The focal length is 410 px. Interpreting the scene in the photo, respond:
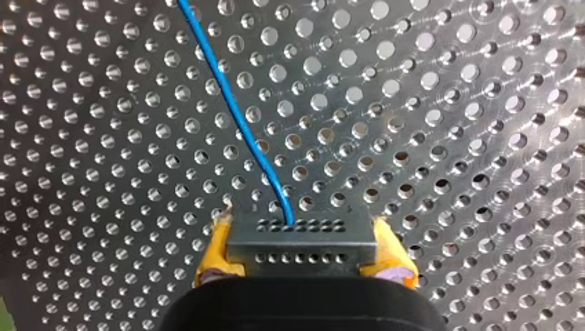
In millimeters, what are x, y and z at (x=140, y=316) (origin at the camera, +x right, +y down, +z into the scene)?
(-116, 105, 313)

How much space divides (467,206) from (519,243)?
3.8 cm

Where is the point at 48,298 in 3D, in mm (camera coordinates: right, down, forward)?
(-191, 95, 325)

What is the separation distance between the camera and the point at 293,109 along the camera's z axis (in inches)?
9.46

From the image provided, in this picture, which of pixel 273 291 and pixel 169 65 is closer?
pixel 273 291

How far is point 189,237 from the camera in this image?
28.2cm

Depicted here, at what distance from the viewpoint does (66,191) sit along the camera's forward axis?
0.946 feet

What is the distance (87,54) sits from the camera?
9.94 inches

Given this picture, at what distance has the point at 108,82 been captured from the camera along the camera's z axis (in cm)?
25.6

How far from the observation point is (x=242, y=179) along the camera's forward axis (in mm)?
263

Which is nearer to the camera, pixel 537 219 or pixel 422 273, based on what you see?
pixel 537 219

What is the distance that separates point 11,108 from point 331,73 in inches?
8.36

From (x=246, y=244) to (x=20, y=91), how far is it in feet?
0.78

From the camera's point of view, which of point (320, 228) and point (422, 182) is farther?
point (422, 182)

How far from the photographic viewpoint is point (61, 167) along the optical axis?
0.28 m

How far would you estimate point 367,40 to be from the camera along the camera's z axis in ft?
0.72

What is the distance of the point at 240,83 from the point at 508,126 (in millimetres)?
149
